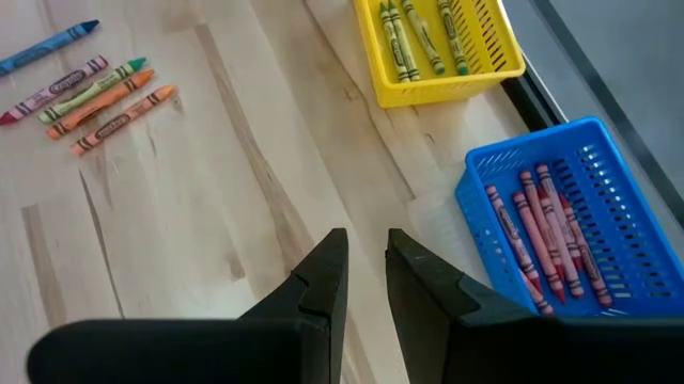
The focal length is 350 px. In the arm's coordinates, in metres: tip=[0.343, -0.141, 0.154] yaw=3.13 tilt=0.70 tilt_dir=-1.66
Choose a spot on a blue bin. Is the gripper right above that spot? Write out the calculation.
Blue bin: at (637, 260)
Where the gripper would land: (341, 284)
Error right in the image: about 0.211 m
Error up in the image: about 0.013 m
Image right, in the arm's axes = (cos(yaw), sin(yaw)) = (cos(3.13), sin(3.13)) = (-1.000, 0.012)
Image up, in the arm's axes = (-sin(yaw), cos(yaw)) = (-0.012, -1.000)
Move = error right * image right + error up * image up = 0.211 * (-1.000, 0.012) + 0.013 * (-0.012, -1.000) = (-0.211, -0.010) m
Goal = tip + move = (0.343, -0.141) + (-0.211, -0.010) = (0.132, -0.151) m
Length of the move = sqrt((-0.211)^2 + (-0.010)^2) = 0.211 m
Lined up (within 0.02 m)? 0.211 >= 0.02, so no
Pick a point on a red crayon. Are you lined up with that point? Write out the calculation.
Red crayon: at (518, 197)
Where the gripper would land: (341, 284)
Error right in the image: about 0.145 m
Error up in the image: about 0.068 m
Image right, in the arm's axes = (cos(yaw), sin(yaw)) = (cos(3.13), sin(3.13)) = (-1.000, 0.012)
Image up, in the arm's axes = (-sin(yaw), cos(yaw)) = (-0.012, -1.000)
Move = error right * image right + error up * image up = 0.145 * (-1.000, 0.012) + 0.068 * (-0.012, -1.000) = (-0.146, -0.066) m
Goal = tip + move = (0.343, -0.141) + (-0.146, -0.066) = (0.197, -0.207) m
Length of the move = sqrt((-0.146)^2 + (-0.066)^2) = 0.160 m
Lined up (within 0.02 m)? 0.160 >= 0.02, so no
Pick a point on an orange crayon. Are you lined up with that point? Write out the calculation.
Orange crayon: at (160, 95)
Where the gripper would land: (341, 284)
Error right in the image: about -0.149 m
Error up in the image: about 0.147 m
Image right, in the arm's axes = (cos(yaw), sin(yaw)) = (cos(3.13), sin(3.13)) = (-1.000, 0.012)
Image up, in the arm's axes = (-sin(yaw), cos(yaw)) = (-0.012, -1.000)
Move = error right * image right + error up * image up = -0.149 * (-1.000, 0.012) + 0.147 * (-0.012, -1.000) = (0.147, -0.149) m
Goal = tip + move = (0.343, -0.141) + (0.147, -0.149) = (0.490, -0.290) m
Length of the move = sqrt(0.147^2 + (-0.149)^2) = 0.209 m
Lined up (within 0.02 m)? 0.209 >= 0.02, so no
